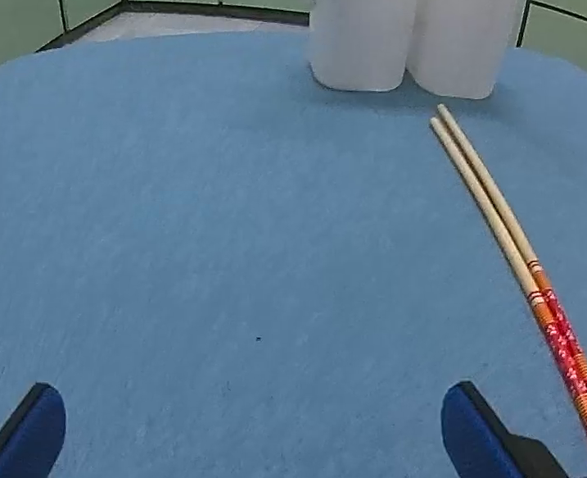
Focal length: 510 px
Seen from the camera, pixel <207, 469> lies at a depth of 14.5 centimeters.
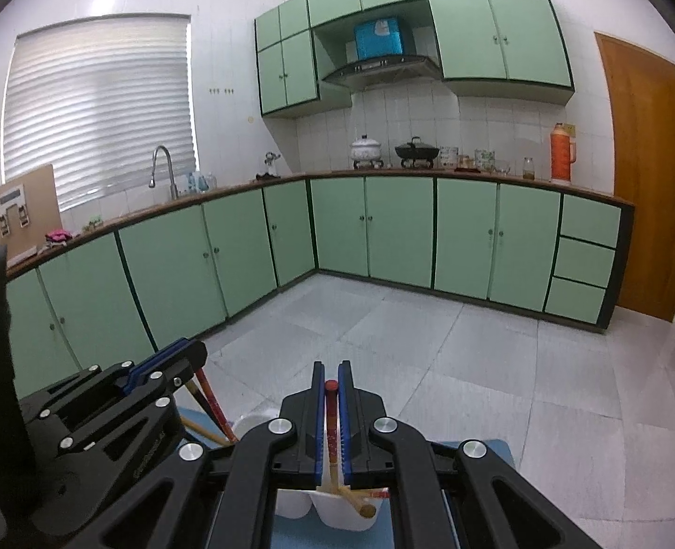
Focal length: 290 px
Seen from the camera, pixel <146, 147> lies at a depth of 145.6 centimeters.
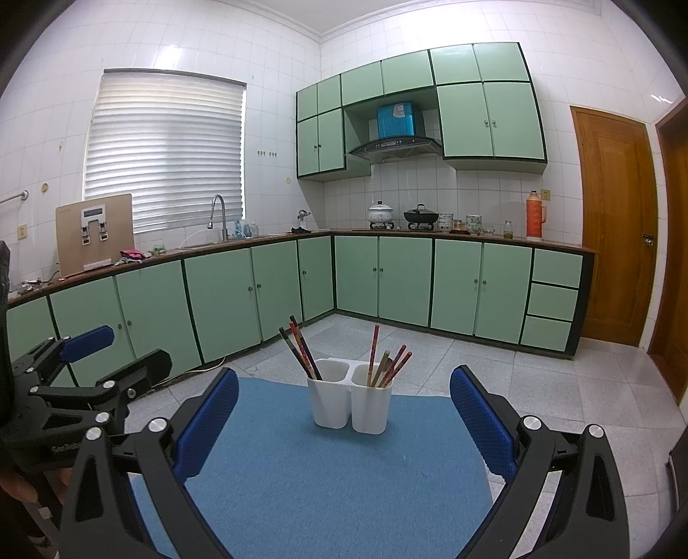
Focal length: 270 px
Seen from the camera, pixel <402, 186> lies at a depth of 237.8 centimeters.
